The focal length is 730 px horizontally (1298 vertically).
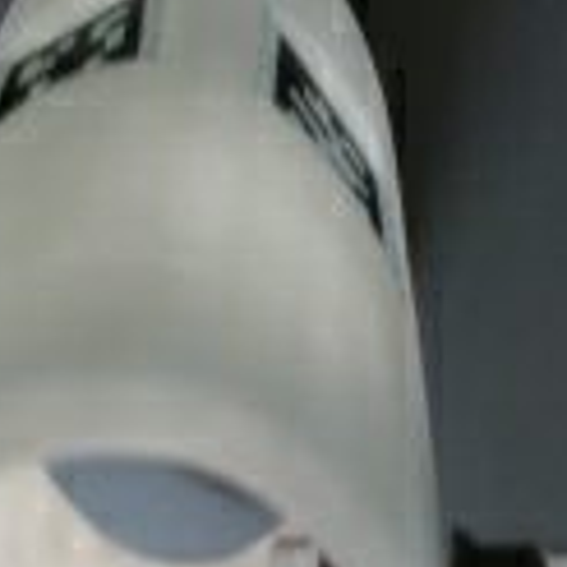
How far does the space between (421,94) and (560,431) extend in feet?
0.181

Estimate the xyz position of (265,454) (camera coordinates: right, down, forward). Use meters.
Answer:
(-0.002, 0.009, 0.074)

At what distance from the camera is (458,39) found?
5.92 inches

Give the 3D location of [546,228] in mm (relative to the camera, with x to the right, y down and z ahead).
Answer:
(58, -7, 155)

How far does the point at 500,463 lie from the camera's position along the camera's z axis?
0.168m

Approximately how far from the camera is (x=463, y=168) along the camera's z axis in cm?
15.6

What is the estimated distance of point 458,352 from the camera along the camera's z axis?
0.164 m

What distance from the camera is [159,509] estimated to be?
158 millimetres

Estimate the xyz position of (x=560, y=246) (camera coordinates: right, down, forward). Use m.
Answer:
(0.061, -0.004, 0.156)

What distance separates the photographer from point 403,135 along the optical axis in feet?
0.512

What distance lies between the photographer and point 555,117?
0.150 m

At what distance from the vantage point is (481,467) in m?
0.168

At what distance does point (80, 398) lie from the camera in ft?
0.236
